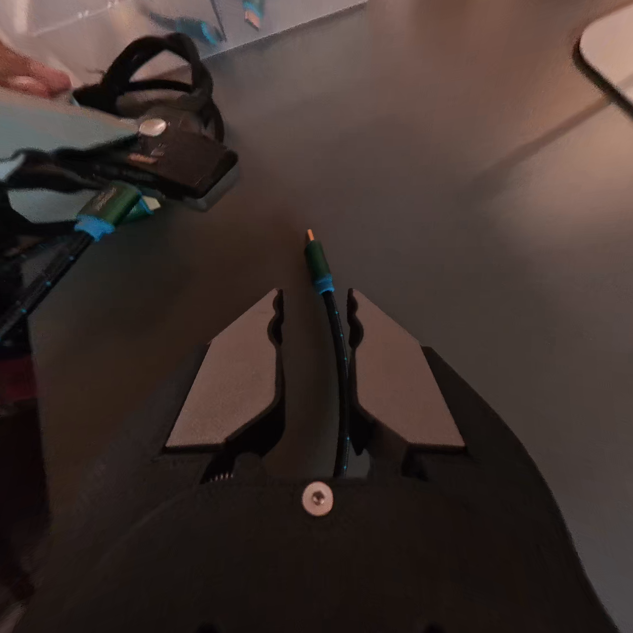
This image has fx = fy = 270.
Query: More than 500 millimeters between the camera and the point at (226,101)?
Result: No.
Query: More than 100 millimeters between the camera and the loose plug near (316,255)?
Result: Yes.
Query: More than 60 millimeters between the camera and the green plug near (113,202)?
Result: Yes.
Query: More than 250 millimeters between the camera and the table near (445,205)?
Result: No.
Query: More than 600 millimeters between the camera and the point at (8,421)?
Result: No.
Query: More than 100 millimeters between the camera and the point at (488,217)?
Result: Yes.
